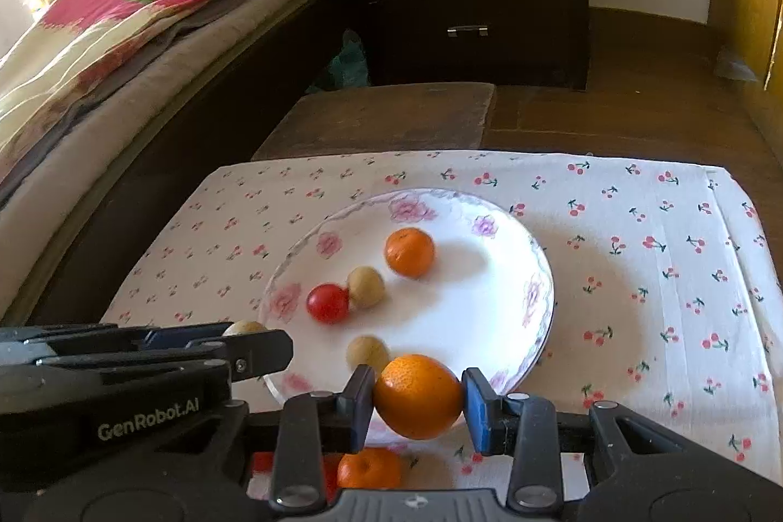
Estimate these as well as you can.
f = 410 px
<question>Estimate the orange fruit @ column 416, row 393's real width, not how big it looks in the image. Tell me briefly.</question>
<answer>Close to 3.0 centimeters.</answer>
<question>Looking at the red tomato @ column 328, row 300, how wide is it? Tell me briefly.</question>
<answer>Best guess: 2.7 centimeters.</answer>
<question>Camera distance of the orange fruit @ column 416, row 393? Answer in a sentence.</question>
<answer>The camera is 12.9 centimeters from the orange fruit @ column 416, row 393.</answer>
